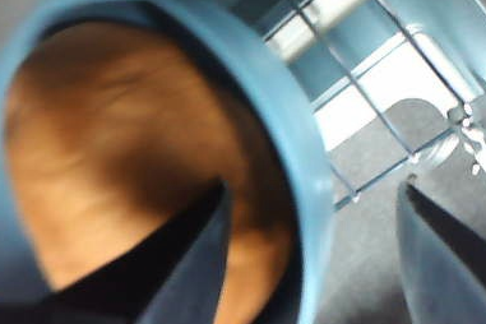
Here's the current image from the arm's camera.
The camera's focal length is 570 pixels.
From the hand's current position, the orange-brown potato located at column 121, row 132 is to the left.
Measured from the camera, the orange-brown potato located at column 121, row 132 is 130 mm away.
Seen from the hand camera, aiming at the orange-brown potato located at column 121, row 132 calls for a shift up.
